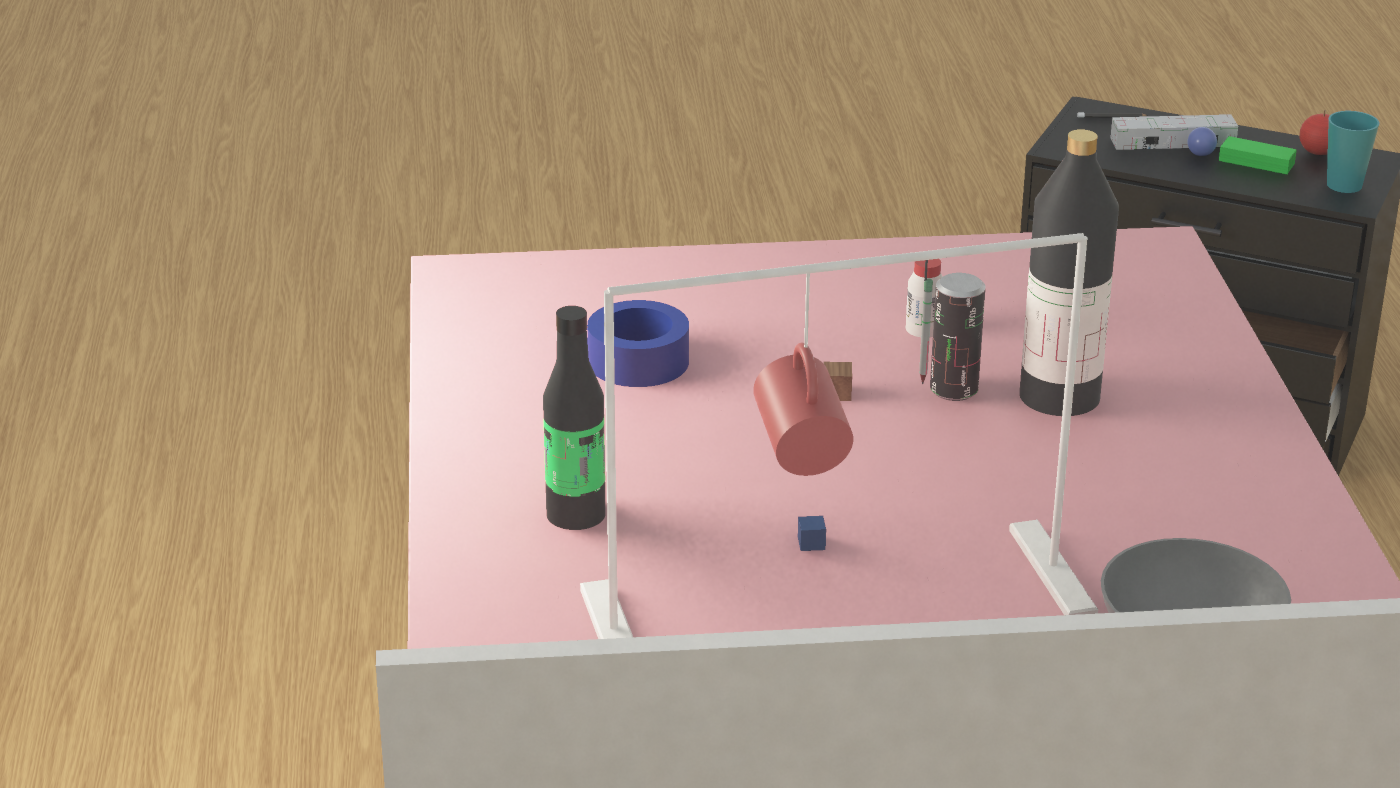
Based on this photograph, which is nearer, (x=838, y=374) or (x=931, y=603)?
(x=931, y=603)

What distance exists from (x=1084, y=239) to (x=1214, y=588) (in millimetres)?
376

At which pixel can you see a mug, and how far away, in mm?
(803, 414), 2262 mm

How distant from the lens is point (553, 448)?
249.9 centimetres

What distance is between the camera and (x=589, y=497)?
2.524 meters

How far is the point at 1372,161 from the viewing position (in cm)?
406.5

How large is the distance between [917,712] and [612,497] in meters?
0.410

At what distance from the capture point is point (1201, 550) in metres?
2.417

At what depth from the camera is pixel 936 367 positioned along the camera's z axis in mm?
2751

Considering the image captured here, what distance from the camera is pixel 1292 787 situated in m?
2.094

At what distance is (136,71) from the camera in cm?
557.6

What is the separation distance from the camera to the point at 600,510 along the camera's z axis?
2544 mm

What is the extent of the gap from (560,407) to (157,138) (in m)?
3.023

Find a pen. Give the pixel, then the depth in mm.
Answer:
(925, 328), 2292 mm

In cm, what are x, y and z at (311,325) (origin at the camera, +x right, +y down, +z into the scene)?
(-70.2, -12.4, 458.2)

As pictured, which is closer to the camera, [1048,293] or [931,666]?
[931,666]

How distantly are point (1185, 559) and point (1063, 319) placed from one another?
1.173 ft

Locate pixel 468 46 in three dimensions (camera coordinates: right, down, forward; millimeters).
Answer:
(-521, -782, 5708)
